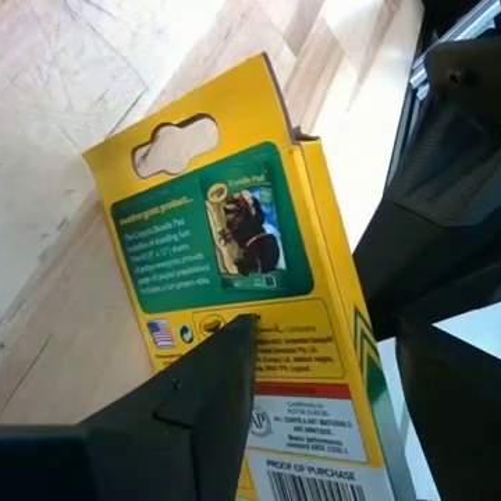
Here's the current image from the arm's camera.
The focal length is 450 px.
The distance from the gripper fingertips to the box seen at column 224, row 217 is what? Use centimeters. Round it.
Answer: 4 centimeters
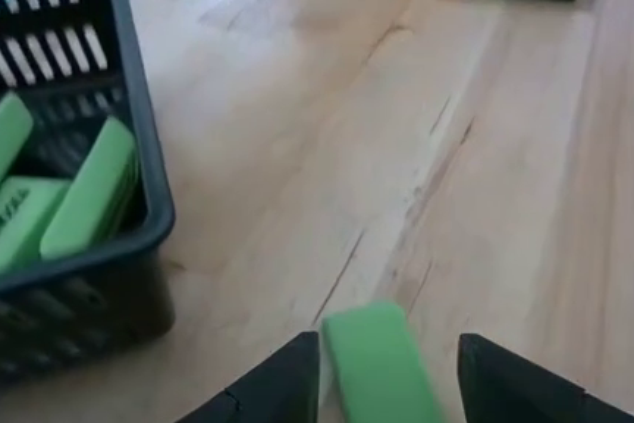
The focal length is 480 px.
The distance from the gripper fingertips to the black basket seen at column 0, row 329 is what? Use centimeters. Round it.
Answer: 8 centimeters
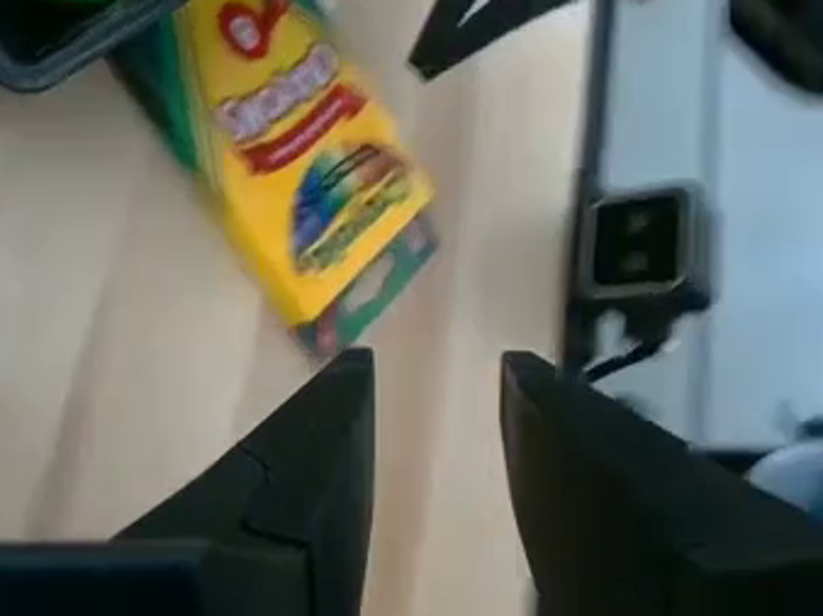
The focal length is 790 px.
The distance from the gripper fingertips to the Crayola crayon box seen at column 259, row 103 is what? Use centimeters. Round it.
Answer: 14 centimeters
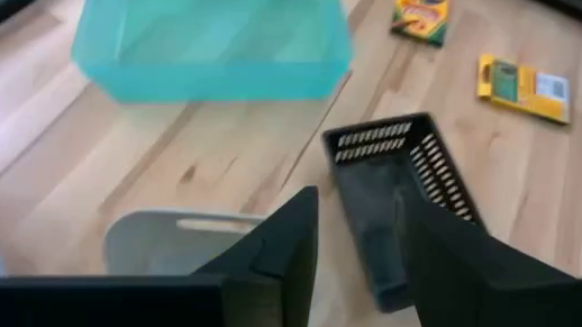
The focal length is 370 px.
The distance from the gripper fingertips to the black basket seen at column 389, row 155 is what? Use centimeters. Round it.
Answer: 28 centimeters
